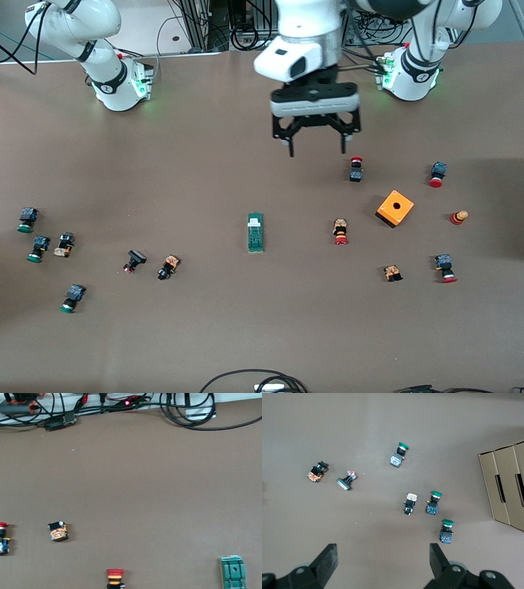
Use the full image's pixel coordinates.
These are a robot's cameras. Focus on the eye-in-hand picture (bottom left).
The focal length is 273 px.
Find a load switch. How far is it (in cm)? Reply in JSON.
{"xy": [234, 585], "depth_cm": 56.1}
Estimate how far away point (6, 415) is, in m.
0.786
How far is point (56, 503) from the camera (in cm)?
70.2
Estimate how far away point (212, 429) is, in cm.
69.9
